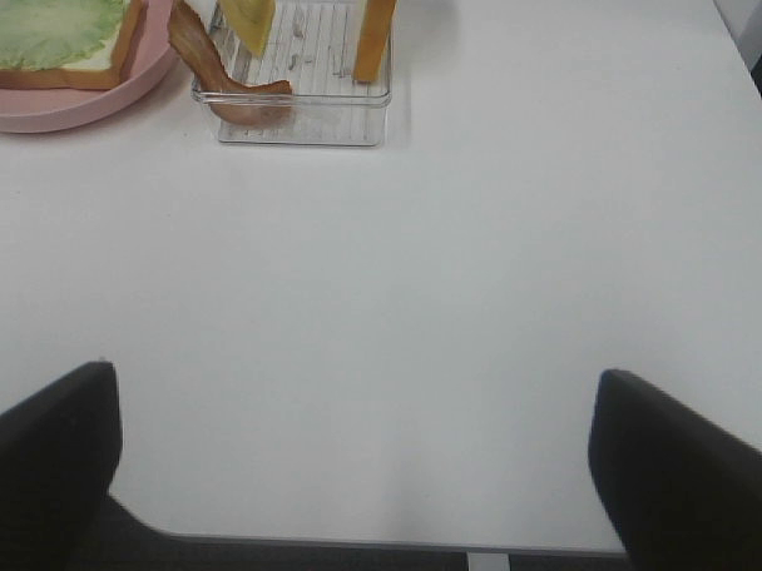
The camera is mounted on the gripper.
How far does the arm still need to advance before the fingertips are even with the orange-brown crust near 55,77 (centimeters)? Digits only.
37.9
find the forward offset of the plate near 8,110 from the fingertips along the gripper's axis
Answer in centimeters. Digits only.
37.3
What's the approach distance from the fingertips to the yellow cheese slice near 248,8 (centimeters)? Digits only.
43.4
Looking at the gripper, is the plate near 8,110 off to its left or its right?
left
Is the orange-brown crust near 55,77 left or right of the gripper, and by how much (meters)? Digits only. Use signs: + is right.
-0.215
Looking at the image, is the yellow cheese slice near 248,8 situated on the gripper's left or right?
left
